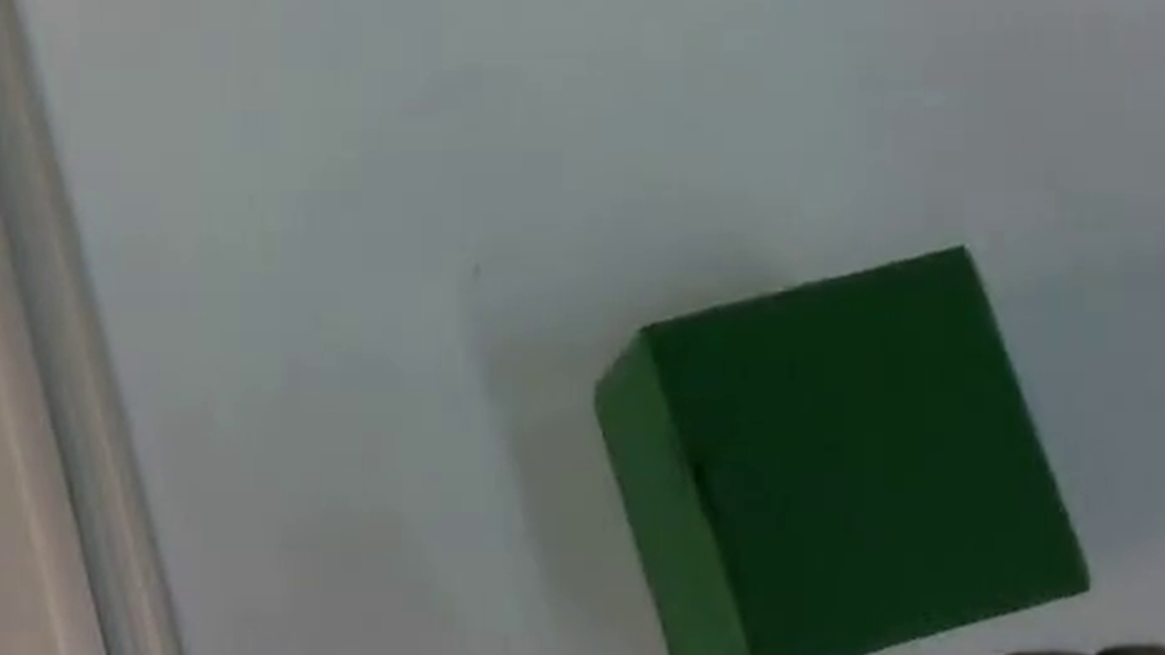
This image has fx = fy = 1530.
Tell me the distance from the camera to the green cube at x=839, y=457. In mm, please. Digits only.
210
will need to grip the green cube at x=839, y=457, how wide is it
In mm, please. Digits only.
65
